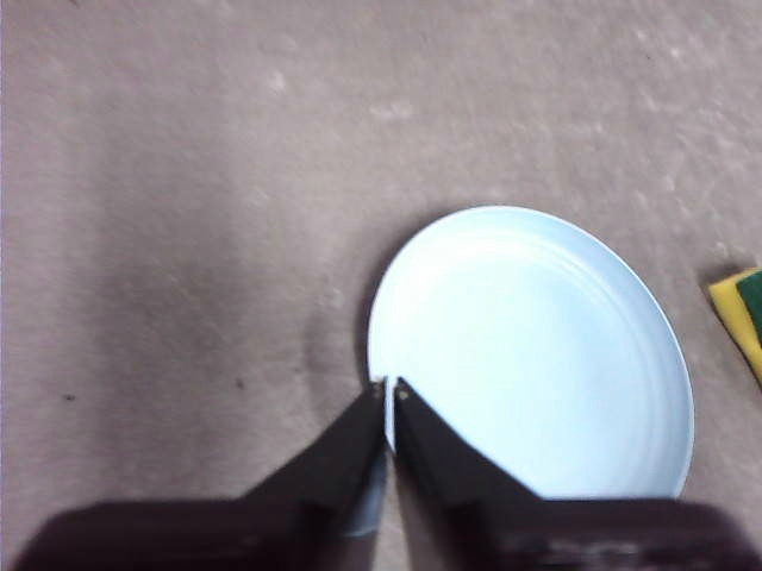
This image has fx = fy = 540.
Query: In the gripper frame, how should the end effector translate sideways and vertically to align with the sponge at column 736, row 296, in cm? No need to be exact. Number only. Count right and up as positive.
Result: (25, -7)
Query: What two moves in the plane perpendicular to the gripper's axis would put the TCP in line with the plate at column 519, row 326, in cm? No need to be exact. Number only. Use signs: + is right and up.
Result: (8, -7)
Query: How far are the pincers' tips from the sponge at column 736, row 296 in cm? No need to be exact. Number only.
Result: 36
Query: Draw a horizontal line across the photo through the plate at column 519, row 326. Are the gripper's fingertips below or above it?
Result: below
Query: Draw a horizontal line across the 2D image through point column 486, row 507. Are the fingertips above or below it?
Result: above
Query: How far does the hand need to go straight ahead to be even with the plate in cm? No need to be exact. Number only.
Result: 20
